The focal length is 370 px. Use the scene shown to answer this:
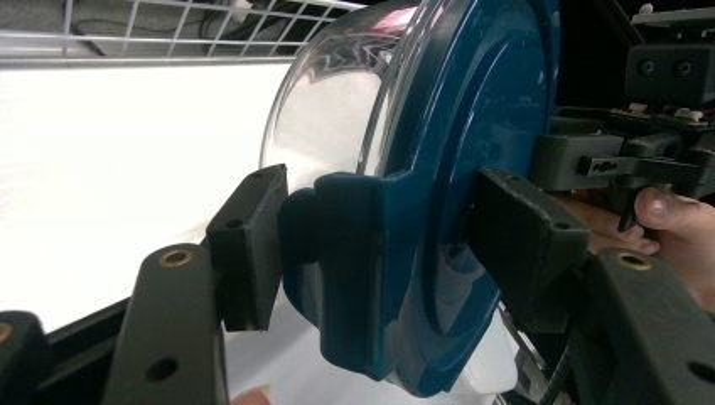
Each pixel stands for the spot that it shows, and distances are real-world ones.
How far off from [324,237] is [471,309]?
9.3 cm

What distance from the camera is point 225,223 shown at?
7.8cm

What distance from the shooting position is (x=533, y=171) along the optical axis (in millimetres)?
192

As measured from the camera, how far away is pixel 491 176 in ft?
0.338

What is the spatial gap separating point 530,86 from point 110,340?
17.0cm

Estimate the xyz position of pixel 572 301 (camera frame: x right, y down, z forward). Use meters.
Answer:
(0.045, 0.021, 0.077)

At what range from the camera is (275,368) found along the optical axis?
14.41 inches

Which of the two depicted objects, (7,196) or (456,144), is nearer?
(456,144)

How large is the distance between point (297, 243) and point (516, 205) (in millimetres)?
57

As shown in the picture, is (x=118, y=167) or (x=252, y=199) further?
(x=118, y=167)

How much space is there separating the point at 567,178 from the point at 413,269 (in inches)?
5.29

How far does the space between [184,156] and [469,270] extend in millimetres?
352

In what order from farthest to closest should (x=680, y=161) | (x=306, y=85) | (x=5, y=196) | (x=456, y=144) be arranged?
(x=5, y=196) → (x=680, y=161) → (x=306, y=85) → (x=456, y=144)

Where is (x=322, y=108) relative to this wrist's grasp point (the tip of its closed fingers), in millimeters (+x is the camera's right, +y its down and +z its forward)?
(-17, -29, 25)

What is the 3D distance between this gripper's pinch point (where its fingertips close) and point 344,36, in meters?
0.067

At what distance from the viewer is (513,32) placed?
0.407 feet

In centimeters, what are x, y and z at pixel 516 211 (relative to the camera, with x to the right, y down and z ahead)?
(3.8, 0.2, 8.8)

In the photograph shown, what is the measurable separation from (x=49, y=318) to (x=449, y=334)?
0.959 ft

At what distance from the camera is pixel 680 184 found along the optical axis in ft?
0.673

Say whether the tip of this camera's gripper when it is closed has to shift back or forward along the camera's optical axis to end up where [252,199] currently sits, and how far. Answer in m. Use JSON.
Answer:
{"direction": "back", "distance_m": 0.019}

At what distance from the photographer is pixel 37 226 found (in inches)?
11.35

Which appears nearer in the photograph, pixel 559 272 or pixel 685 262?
pixel 559 272

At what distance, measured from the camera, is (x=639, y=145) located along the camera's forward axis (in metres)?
0.190

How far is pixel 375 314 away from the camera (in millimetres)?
88

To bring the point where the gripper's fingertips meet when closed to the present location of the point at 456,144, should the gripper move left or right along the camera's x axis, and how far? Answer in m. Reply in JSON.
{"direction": "right", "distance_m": 0.022}

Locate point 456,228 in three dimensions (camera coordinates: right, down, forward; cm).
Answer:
(3.0, 0.8, 11.1)

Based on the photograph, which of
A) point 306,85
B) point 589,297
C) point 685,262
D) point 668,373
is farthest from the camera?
point 685,262
